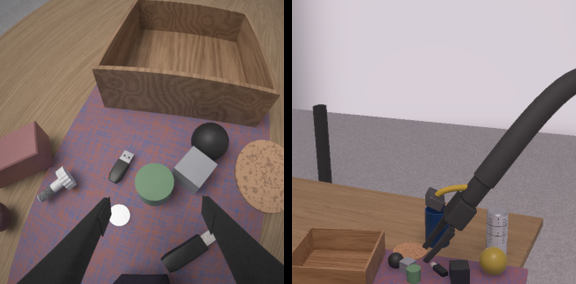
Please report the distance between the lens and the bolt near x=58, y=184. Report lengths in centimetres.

18.2 centimeters

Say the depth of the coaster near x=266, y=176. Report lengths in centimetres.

18.2 centimeters

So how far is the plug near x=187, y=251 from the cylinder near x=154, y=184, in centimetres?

6.8 centimeters

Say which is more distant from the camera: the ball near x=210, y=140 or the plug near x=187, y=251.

the ball

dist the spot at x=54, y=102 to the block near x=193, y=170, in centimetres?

21.3 centimeters

